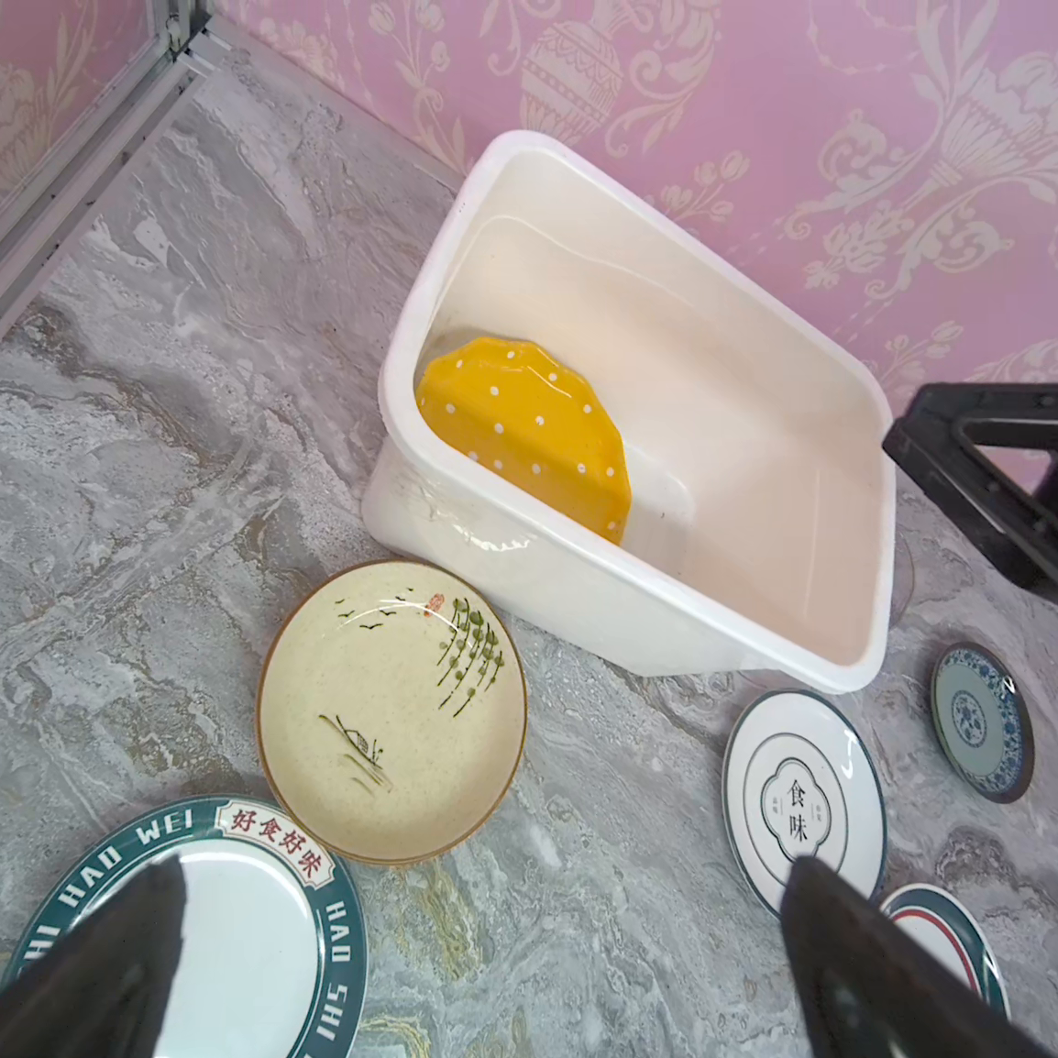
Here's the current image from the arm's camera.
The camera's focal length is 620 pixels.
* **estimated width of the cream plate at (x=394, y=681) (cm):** 18
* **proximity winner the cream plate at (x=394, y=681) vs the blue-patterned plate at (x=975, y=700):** cream plate
